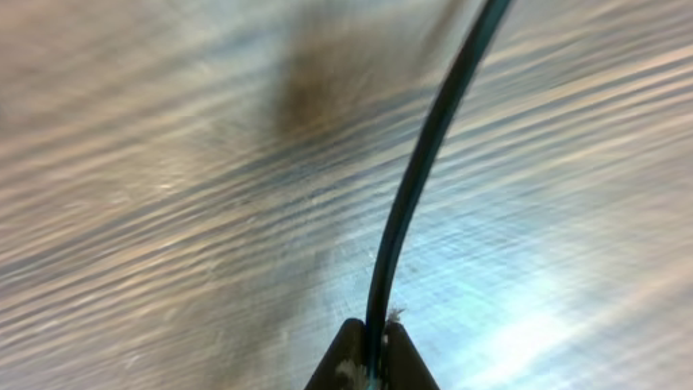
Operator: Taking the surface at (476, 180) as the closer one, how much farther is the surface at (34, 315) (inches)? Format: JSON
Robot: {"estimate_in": 0.8}
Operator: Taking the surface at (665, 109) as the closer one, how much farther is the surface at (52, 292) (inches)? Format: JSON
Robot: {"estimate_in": 1.1}
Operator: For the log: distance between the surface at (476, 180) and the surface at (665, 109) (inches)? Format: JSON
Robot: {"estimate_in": 2.4}
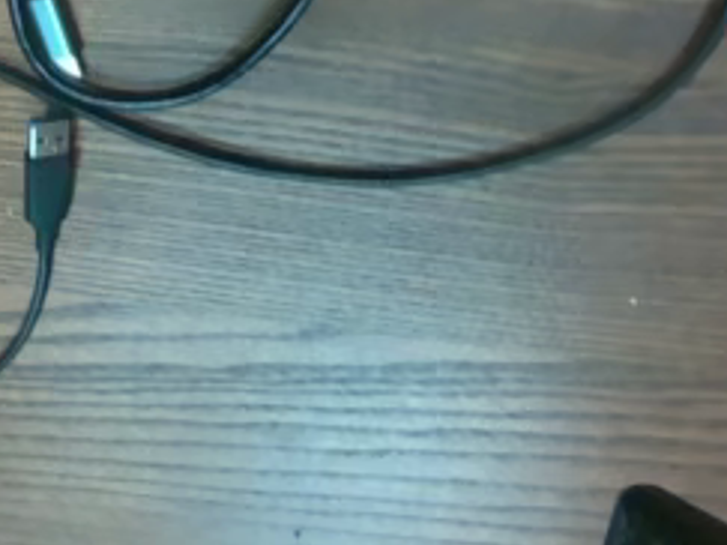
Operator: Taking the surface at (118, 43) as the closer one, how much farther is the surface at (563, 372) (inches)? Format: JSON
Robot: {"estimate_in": 1.8}
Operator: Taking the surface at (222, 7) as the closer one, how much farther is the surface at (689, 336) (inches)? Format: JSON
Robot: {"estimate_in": 1.7}
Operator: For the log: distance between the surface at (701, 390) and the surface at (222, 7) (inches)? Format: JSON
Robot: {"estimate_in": 7.3}
